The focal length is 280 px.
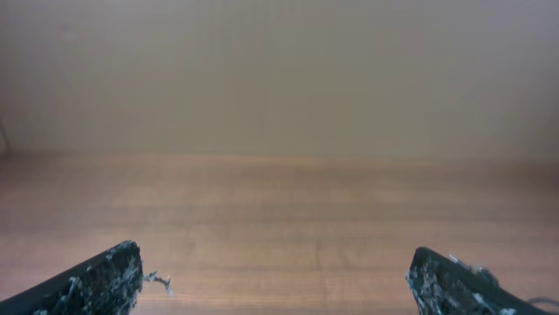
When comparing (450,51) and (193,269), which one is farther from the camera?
(450,51)

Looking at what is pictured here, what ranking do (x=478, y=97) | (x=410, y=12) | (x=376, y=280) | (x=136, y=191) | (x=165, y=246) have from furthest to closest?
1. (x=478, y=97)
2. (x=410, y=12)
3. (x=136, y=191)
4. (x=165, y=246)
5. (x=376, y=280)

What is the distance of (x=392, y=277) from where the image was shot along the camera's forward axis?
340 millimetres

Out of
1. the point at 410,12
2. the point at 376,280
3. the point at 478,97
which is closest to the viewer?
the point at 376,280

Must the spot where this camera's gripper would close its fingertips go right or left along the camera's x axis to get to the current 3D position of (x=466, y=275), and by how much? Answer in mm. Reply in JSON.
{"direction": "right", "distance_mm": 49}

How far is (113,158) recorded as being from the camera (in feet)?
1.96

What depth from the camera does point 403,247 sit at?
38.9 cm

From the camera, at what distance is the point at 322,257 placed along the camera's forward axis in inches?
14.37

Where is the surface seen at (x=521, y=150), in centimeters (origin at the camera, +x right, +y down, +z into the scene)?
(57.2, -1.7, 66.3)

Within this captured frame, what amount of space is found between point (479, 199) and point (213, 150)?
21.17 inches

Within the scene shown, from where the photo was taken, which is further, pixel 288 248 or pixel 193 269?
pixel 288 248

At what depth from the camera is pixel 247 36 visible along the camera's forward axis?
53.8 centimetres

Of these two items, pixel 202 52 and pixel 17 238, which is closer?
pixel 17 238

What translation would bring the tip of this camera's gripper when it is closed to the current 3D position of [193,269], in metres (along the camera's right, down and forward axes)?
(-0.103, 0.100, 0.242)

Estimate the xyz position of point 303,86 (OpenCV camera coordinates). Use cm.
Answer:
(4.8, -14.8, 58.4)

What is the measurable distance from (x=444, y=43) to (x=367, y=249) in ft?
1.45

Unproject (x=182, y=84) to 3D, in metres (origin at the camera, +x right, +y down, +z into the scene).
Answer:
(-0.197, -0.149, 0.573)

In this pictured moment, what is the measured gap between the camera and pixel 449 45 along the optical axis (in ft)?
1.83

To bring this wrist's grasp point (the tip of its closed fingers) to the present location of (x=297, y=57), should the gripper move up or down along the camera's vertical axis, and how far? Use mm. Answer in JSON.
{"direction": "up", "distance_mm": 233}

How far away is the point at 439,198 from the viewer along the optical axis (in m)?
0.51

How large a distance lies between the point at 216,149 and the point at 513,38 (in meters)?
0.65

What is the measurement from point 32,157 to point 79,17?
30.5cm

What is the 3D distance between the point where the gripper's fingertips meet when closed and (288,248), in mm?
295

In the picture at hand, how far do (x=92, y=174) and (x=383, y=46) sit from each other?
2.011 ft

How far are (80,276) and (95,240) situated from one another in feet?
1.23

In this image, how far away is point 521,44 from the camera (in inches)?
22.06

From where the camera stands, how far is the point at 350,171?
59.6 cm
